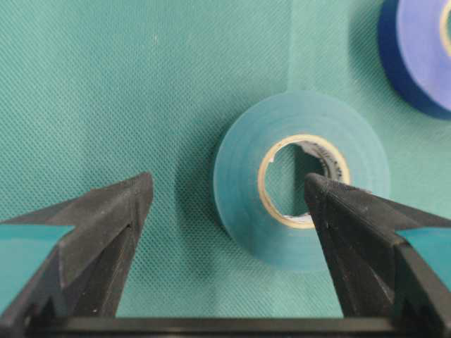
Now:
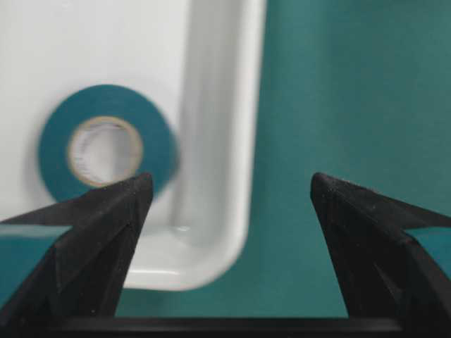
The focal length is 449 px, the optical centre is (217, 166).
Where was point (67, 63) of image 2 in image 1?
out of view
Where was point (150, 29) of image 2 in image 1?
out of view
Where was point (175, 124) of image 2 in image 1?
out of view
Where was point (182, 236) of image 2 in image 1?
out of view
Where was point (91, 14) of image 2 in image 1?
out of view
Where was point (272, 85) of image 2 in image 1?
out of view
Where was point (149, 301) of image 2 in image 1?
out of view
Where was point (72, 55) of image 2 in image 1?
out of view
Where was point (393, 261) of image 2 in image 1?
on the gripper
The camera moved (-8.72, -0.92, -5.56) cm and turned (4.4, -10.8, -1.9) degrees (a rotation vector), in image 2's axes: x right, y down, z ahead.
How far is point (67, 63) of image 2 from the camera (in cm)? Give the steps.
In image 1: out of view, so can't triangulate
Depth: about 24.7 cm
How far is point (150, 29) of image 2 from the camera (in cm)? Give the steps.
In image 1: out of view, so can't triangulate
Depth: about 24.8 cm
